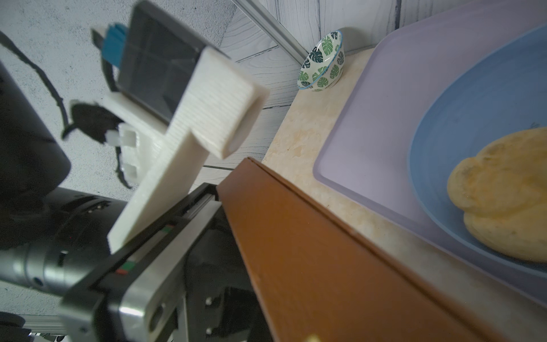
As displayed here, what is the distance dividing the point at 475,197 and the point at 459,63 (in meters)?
0.176

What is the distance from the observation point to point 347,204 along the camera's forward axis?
291 millimetres

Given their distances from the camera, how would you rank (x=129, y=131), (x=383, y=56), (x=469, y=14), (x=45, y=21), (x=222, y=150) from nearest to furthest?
(x=222, y=150), (x=129, y=131), (x=469, y=14), (x=383, y=56), (x=45, y=21)

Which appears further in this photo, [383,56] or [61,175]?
[383,56]

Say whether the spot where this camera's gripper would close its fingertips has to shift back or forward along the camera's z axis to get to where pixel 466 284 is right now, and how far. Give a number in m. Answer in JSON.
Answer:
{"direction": "forward", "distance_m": 0.070}

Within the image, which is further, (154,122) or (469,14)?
(469,14)

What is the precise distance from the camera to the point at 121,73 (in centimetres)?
6.6

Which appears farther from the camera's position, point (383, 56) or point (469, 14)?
point (383, 56)

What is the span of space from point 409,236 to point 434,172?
71 mm

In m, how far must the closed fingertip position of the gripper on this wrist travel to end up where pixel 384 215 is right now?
0.205

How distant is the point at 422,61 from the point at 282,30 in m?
0.348

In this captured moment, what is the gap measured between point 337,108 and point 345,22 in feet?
0.508

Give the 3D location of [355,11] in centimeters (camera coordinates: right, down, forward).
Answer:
(15.1, -28.5, 34.1)

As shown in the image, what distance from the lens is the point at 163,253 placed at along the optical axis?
6.8 centimetres

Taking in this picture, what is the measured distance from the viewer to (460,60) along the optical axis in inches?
9.01

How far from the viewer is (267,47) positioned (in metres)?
0.513

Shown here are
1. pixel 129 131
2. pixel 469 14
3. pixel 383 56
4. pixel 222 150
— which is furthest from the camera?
pixel 383 56

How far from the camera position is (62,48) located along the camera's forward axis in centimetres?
39.4

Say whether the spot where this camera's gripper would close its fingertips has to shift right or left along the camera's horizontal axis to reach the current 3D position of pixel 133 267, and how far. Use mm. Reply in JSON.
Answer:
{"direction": "left", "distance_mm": 46}

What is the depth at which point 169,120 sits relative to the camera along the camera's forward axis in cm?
6.5

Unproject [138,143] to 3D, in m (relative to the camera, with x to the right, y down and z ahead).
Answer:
(-0.055, -0.015, 0.079)

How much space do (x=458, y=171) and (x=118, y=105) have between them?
24.3 cm

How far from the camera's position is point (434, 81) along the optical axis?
244 millimetres

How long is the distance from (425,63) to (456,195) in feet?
0.648

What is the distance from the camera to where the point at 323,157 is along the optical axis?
36.4 cm

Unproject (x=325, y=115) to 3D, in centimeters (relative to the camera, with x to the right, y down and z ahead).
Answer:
(11.6, -13.3, 40.7)

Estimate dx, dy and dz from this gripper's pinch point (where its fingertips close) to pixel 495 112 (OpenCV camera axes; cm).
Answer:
(21.0, -11.2, 8.4)
